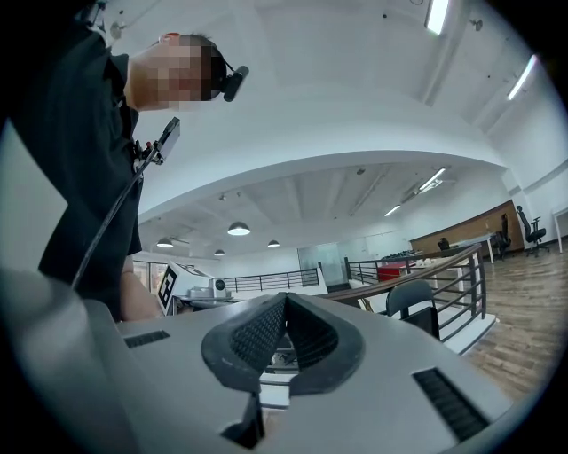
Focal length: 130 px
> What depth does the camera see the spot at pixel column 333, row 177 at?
In camera coordinates, the spot at pixel column 333, row 177 has a depth of 372.7 centimetres.
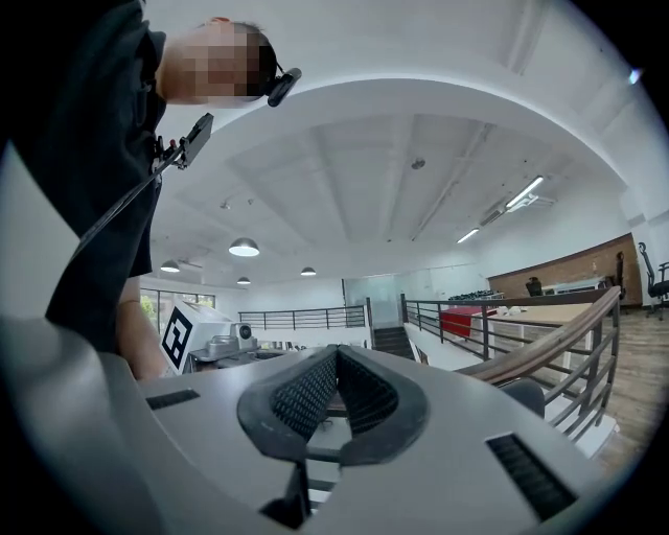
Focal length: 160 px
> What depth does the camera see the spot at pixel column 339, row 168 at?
In camera coordinates, the spot at pixel column 339, row 168 has a depth of 268.3 centimetres.
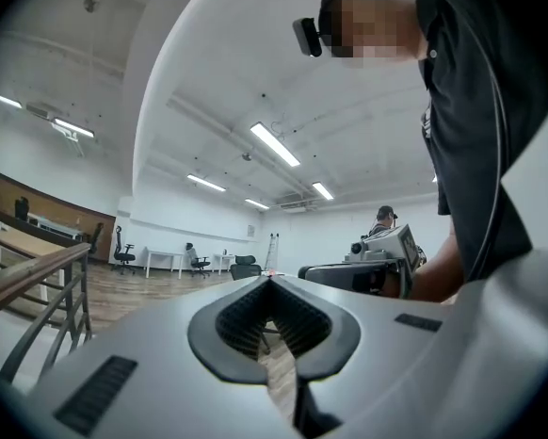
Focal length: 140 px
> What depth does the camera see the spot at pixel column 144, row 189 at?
In camera coordinates, the spot at pixel column 144, row 189 has a depth of 339.7 centimetres.
